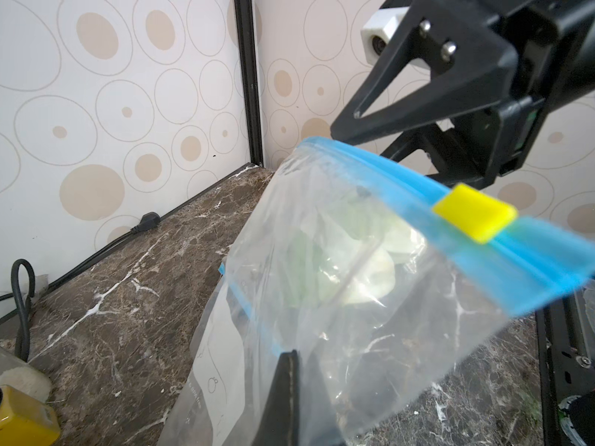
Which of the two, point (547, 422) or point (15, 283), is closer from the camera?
point (547, 422)

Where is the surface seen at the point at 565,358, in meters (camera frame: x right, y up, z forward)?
(0.381, -0.181, 0.355)

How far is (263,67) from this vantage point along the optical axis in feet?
2.147

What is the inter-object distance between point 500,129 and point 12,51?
0.565 meters

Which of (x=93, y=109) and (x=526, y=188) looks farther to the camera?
(x=526, y=188)

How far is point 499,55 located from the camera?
96 mm

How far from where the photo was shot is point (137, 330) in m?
0.385

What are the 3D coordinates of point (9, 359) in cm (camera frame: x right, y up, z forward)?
(-32.9, -14.6, 28.3)

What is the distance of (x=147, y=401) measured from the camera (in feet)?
1.046

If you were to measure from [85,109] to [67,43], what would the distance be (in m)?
0.089

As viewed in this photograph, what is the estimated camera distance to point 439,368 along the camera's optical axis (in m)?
0.086

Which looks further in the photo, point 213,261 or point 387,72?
point 213,261

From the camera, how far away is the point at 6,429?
9.38 inches

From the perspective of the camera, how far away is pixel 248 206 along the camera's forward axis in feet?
2.003

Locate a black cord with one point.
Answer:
(21, 293)

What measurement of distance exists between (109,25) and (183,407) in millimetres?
562

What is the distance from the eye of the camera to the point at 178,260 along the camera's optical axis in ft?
1.593

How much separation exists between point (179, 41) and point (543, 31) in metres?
0.605

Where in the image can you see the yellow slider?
[475, 217]
